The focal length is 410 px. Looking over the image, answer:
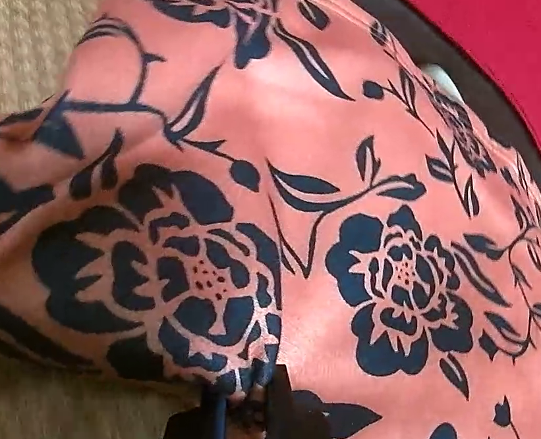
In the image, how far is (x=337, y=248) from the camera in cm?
14.4

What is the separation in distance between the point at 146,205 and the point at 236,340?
1.62 inches

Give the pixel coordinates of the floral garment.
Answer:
[308, 215]

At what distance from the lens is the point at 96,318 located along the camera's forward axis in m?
0.088

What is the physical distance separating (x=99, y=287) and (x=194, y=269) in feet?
0.079

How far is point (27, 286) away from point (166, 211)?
0.040 m

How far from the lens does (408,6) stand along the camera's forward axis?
398mm

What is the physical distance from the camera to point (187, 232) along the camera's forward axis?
0.103 metres

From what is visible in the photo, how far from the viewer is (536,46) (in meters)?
0.397

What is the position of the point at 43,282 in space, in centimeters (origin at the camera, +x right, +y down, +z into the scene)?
(-5.3, 1.3, 8.4)

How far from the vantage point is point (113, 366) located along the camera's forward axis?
0.302 ft

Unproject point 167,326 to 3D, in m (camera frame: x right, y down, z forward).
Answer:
(-0.024, 0.025, 0.092)

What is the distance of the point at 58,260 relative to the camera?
3.41 inches

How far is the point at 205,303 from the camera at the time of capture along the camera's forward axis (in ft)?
0.321
